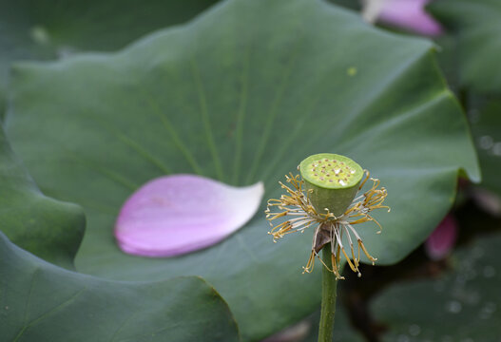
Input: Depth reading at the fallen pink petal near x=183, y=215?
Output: around 646mm
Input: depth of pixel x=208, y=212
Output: around 643mm
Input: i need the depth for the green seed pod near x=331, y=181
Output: around 399mm
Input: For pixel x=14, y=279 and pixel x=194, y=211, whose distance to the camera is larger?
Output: pixel x=194, y=211
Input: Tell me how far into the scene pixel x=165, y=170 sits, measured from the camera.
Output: around 707mm
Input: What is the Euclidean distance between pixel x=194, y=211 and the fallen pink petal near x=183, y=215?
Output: around 8mm
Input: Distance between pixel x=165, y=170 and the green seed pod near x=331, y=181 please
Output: around 323mm
